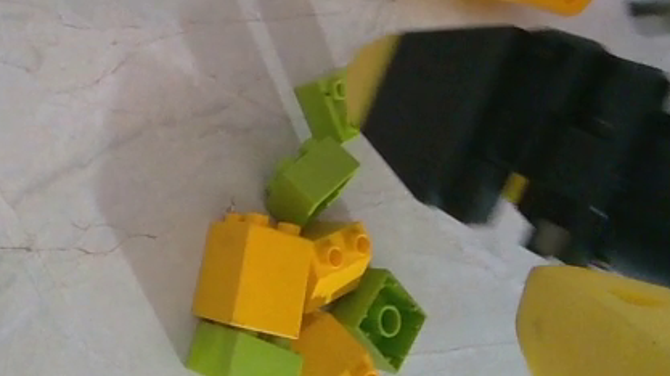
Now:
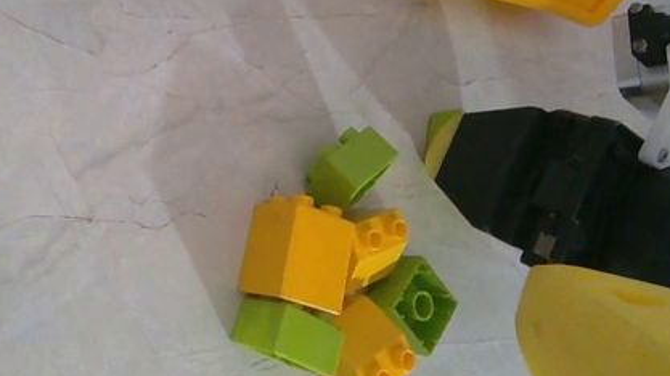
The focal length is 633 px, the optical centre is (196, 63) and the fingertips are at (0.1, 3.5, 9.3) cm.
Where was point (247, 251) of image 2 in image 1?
[201, 273]
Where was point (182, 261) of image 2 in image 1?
[130, 287]
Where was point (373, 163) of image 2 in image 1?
[333, 175]
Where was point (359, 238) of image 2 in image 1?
[317, 256]
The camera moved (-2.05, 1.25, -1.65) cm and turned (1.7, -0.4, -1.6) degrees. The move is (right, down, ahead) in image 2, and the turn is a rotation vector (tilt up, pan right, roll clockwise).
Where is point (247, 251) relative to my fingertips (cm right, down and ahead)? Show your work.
Match in image 1: (201, 273)
Lens distortion: small
With the camera's turn undone = (201, 273) rotated by (-1.7, 0.4, 1.6) degrees = (199, 294)
Disparity in x = 199 − 247 = -48 px
Pixels from centre = 199 − 196 = 3 px
Depth = (focal length × move right − pixels from centre × move ahead) ÷ disparity = (633 × (-2.05) − 3 × (-1.65)) ÷ (-48) = (-1297.65 − (-4.95)) ÷ (-48) = -1292.7 ÷ (-48) = 26.9 cm
Right of the camera = (x − centre x) × depth ÷ focal length = (247 − 196) × 26.9 ÷ 633 = 2.2 cm
Down from the camera = (y − centre y) × depth ÷ focal length = (251 − 63) × 26.9 ÷ 633 = 8.0 cm
From the fingertips = (right, down, depth) − fingertips = (2.2, 8.0, 26.9) − (0.1, 3.5, 9.3) = (2.1, 4.5, 17.6) cm
Would the fingertips close on that exact spot? no
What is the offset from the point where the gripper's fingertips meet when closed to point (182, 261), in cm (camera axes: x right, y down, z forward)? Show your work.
Match in image 1: (130, 287)
Lens distortion: small
With the camera's turn undone = (130, 287) rotated by (-1.7, 0.4, 1.6) degrees = (127, 306)
Disparity in x = 127 − 182 = -55 px
Pixels from centre = 127 − 196 = -69 px
Depth = (focal length × move right − pixels from centre × move ahead) ÷ disparity = (633 × (-2.05) − (-69) × (-1.65)) ÷ (-55) = (-1297.65 − 113.85) ÷ (-55) = -1411.5 ÷ (-55) = 25.7 cm
Right of the camera = (x − centre x) × depth ÷ focal length = (182 − 196) × 25.7 ÷ 633 = -0.6 cm
Down from the camera = (y − centre y) × depth ÷ focal length = (261 − 63) × 25.7 ÷ 633 = 8.0 cm
From the fingertips = (right, down, depth) − fingertips = (-0.6, 8.0, 25.7) − (0.1, 3.5, 9.3) = (-0.7, 4.5, 16.4) cm
Would the fingertips close on that exact spot? no
